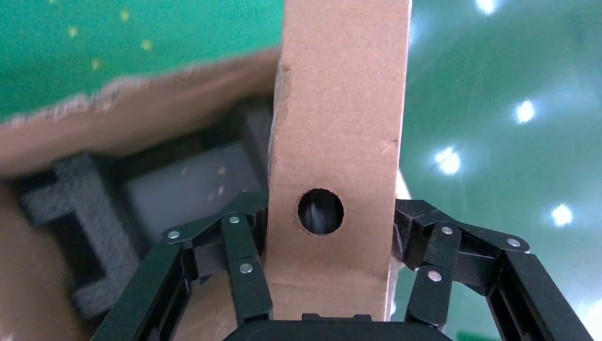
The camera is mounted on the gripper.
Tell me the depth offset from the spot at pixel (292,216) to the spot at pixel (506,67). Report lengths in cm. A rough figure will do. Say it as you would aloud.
Fifty-nine centimetres.

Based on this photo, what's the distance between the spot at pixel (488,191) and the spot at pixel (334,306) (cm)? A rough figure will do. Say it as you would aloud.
Seventy-one centimetres.

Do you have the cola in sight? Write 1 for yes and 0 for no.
0

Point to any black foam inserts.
(170,192)

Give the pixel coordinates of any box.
(337,142)

